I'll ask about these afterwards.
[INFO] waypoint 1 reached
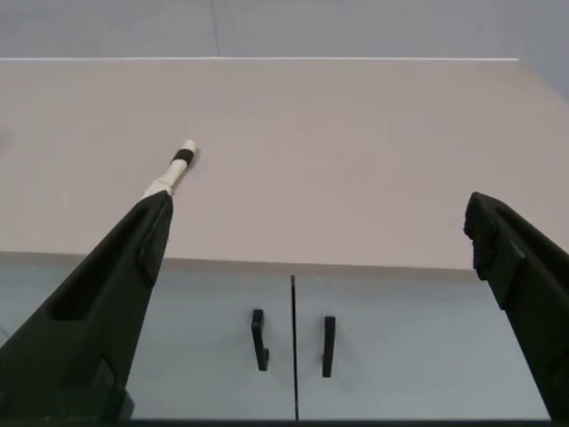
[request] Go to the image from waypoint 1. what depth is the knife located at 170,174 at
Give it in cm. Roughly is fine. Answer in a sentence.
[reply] The camera is 42 centimeters from the knife located at 170,174.
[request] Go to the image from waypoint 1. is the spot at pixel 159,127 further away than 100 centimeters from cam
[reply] No
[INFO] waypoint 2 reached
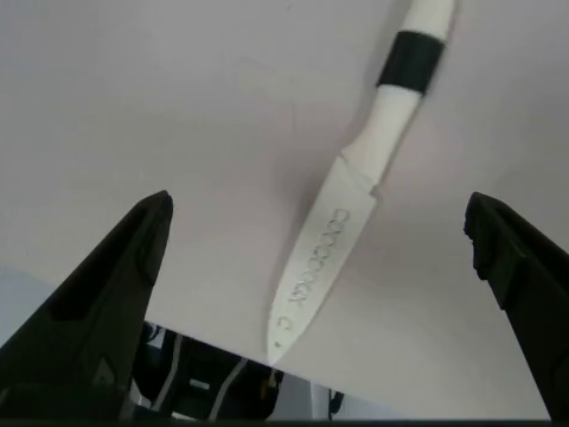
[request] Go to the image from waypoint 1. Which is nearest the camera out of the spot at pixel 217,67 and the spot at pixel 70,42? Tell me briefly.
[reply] Should be the spot at pixel 217,67.
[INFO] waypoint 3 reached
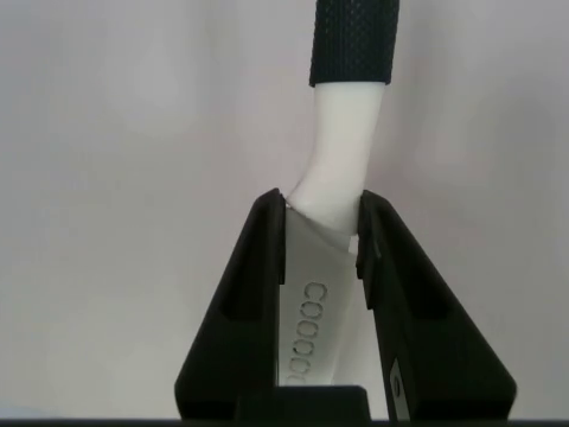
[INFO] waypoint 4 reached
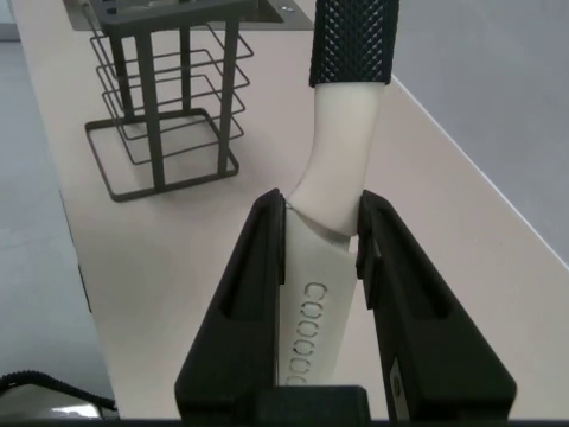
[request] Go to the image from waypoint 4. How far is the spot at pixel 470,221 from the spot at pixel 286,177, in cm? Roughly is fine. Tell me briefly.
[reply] Close to 23 centimeters.
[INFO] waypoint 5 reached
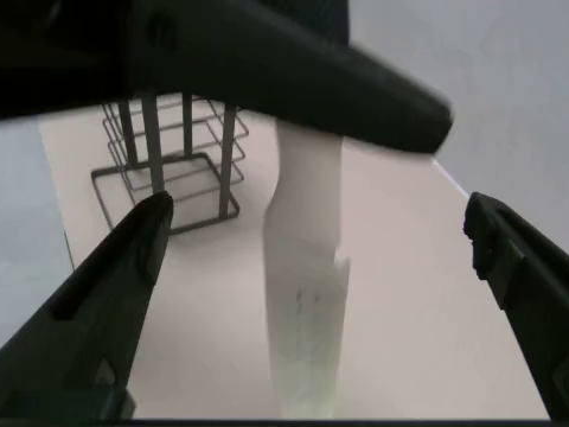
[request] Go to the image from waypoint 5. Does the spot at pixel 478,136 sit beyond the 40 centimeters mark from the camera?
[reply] Yes
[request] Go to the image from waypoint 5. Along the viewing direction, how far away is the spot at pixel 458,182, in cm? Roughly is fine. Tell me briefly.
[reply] About 56 centimeters from the camera.
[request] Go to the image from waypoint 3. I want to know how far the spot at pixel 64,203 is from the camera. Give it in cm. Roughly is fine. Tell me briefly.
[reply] 21 centimeters from the camera.
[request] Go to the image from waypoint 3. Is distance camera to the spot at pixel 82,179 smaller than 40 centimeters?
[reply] Yes
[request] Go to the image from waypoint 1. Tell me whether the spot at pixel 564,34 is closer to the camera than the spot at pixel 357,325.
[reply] No
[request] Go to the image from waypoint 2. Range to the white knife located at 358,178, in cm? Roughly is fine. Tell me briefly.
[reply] Somewhere near 16 centimeters.
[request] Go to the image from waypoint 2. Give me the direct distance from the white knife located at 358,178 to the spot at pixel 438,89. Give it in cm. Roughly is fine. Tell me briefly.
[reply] Straight line: 5 centimeters.
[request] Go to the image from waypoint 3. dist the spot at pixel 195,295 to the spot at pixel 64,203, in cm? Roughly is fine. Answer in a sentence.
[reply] The distance is about 9 centimeters.
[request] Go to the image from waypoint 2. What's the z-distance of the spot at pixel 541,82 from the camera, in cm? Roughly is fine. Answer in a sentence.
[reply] I'd say 15 centimeters.
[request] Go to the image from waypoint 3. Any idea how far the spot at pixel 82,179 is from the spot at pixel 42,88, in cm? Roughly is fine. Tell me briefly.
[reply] roughly 5 centimeters
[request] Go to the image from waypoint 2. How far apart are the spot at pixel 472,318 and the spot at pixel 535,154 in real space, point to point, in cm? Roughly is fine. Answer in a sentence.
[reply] I get 8 centimeters.
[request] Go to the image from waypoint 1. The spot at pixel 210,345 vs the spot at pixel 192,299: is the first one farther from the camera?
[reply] Yes
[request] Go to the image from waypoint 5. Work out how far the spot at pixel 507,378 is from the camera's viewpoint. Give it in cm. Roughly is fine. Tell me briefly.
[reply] 38 centimeters.
